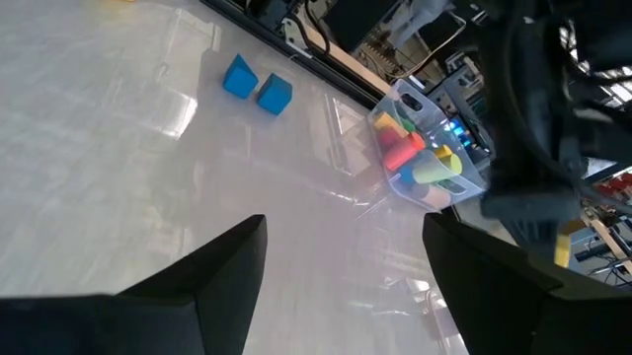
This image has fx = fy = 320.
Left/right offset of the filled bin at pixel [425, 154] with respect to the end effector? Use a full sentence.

The lateral move that lines the hand up with the filled bin at pixel [425, 154] is 0.139 meters right.

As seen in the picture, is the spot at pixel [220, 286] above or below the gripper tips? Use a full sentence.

The spot at pixel [220, 286] appears below the gripper tips in the picture.

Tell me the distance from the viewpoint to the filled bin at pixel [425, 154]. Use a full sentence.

The estimated depth of the filled bin at pixel [425, 154] from the camera is 0.437 meters.

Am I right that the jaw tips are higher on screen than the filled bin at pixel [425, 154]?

No.

